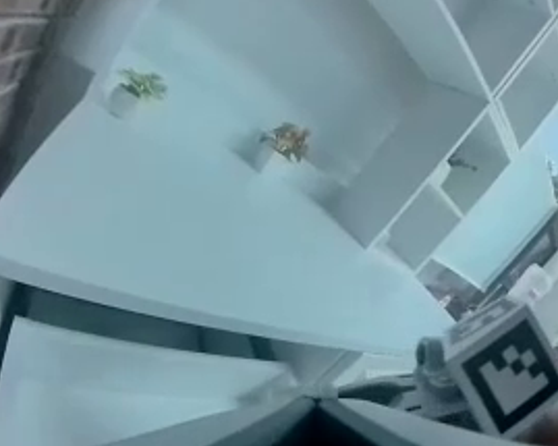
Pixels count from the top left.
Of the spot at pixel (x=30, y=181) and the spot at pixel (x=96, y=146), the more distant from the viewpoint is the spot at pixel (x=96, y=146).
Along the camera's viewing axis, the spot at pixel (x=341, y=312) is 396 mm out.
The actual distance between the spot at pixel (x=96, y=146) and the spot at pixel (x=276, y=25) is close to 569 mm.
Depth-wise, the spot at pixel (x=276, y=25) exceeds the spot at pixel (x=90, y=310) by 219 mm.
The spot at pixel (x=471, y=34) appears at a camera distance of 751 mm.
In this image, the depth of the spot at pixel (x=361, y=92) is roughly 880 mm.
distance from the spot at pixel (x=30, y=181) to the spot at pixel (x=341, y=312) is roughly 366 mm
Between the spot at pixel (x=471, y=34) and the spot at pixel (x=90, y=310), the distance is 1156 mm.
